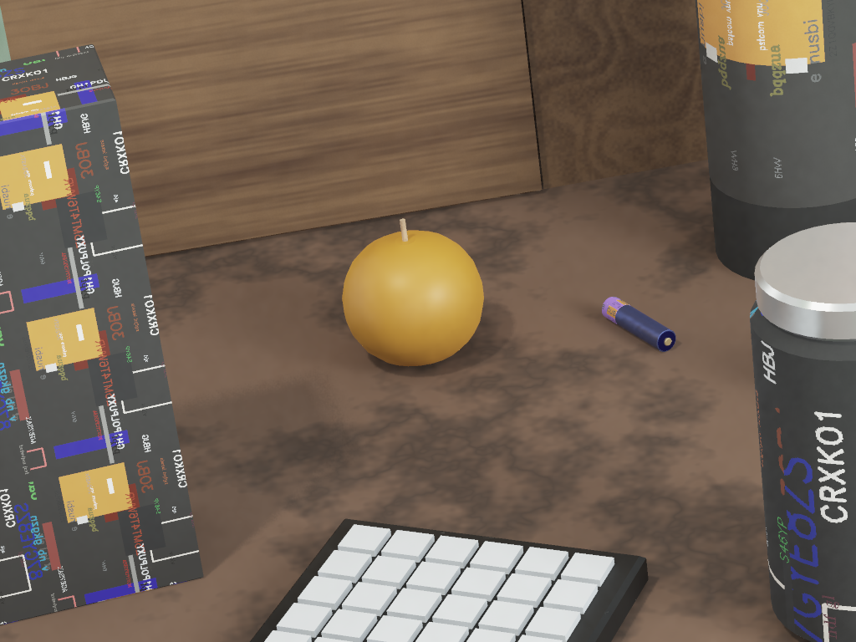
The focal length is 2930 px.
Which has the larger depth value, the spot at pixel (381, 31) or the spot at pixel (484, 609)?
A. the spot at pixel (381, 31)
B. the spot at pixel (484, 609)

A

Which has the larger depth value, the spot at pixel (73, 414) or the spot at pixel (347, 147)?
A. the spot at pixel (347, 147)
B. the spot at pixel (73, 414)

A

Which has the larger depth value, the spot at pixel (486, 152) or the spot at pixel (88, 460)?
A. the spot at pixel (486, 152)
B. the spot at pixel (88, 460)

A

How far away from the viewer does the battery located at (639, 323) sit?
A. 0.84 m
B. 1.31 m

B

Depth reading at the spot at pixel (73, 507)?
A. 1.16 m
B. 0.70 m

A

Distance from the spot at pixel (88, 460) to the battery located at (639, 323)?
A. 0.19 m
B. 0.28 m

B

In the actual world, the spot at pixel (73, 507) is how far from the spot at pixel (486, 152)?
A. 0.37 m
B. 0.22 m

A

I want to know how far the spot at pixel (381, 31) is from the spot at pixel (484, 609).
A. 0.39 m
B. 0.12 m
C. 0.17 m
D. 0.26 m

A

